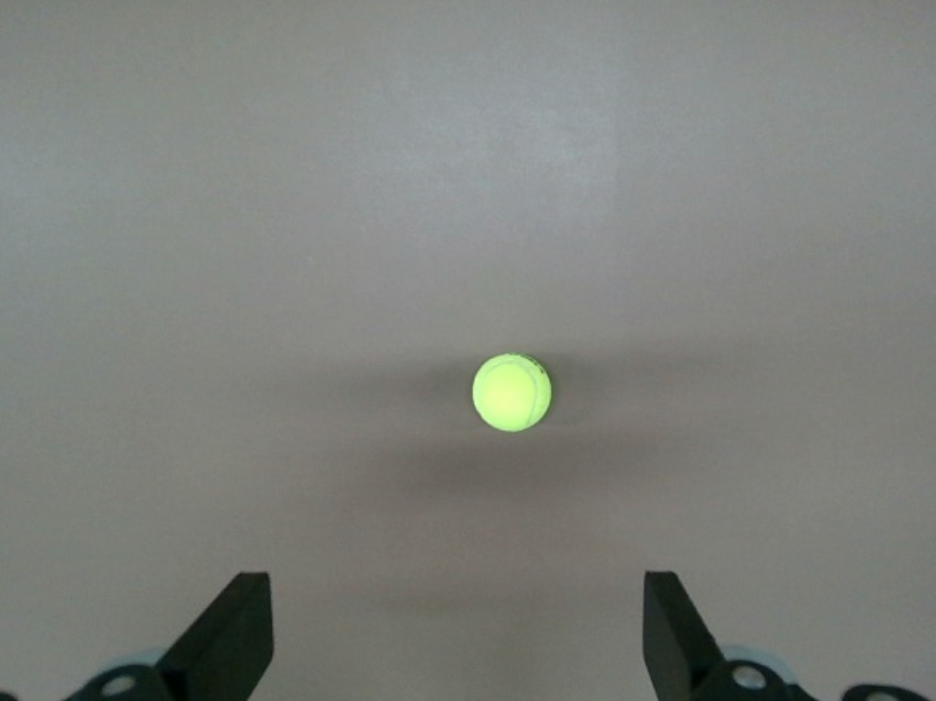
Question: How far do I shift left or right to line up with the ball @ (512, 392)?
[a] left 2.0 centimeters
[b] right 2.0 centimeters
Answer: b

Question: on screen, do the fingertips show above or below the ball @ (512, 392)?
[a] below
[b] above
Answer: a

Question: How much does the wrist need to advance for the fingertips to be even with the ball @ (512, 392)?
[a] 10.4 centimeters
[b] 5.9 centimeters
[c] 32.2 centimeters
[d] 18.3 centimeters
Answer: c

